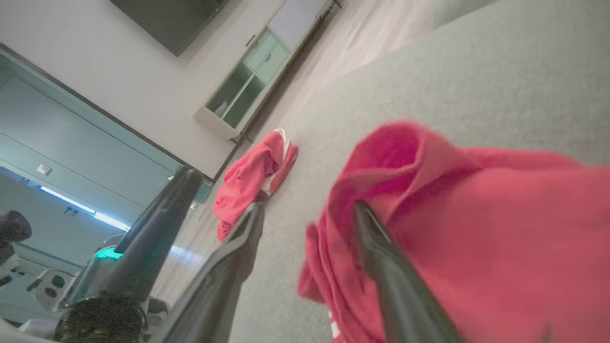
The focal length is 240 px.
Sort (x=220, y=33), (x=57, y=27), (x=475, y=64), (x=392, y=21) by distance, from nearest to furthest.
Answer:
(x=475, y=64) → (x=392, y=21) → (x=57, y=27) → (x=220, y=33)

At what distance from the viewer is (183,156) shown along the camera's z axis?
2.123 m

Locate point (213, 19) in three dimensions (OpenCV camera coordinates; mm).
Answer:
(-861, -1608, 2152)

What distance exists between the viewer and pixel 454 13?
0.391 meters

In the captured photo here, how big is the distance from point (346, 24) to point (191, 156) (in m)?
1.830

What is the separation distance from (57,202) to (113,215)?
1.579 feet

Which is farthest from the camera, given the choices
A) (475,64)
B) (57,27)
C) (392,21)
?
(57,27)

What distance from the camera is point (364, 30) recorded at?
1.616 m

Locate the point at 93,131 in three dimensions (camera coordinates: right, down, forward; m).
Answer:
(-1.911, -0.537, 2.055)

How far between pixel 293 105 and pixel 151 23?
1.336 meters

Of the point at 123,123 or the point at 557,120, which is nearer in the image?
the point at 557,120

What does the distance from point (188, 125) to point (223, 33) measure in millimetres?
966

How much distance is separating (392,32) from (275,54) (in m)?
1.246

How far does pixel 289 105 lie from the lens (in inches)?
75.91

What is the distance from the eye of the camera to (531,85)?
0.148 m

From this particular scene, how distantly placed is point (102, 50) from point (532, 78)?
2.536 metres

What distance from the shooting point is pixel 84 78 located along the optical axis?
169.2 cm

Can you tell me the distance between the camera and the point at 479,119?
0.537 feet

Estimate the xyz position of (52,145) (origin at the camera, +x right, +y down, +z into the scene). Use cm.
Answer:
(-217.0, -38.7, 191.2)

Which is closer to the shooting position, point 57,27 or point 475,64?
point 475,64

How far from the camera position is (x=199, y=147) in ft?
7.184

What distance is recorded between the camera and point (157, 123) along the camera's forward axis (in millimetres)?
1984

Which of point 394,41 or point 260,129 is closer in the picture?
point 394,41
